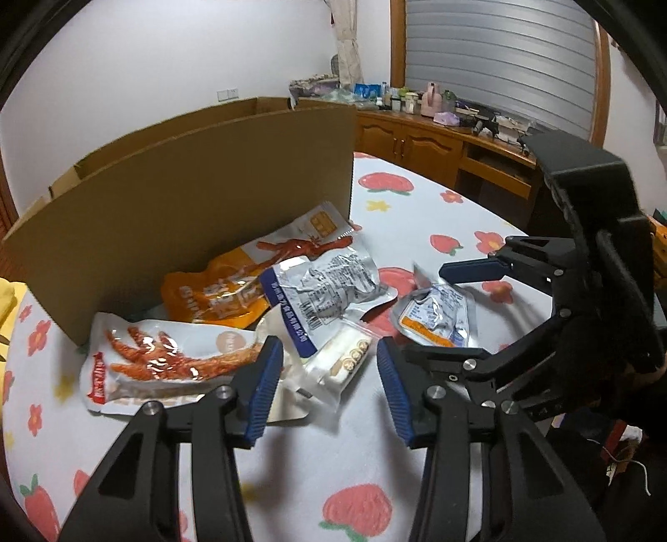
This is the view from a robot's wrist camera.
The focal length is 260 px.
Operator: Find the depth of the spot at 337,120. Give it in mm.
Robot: ~170 mm
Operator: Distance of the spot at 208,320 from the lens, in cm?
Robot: ~15.6 cm
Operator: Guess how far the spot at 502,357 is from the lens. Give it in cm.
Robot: ~9.6 cm
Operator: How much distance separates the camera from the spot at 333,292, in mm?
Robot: ~162 mm
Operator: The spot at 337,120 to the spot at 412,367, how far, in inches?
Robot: ~6.9 in
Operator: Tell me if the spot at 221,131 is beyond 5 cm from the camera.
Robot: yes
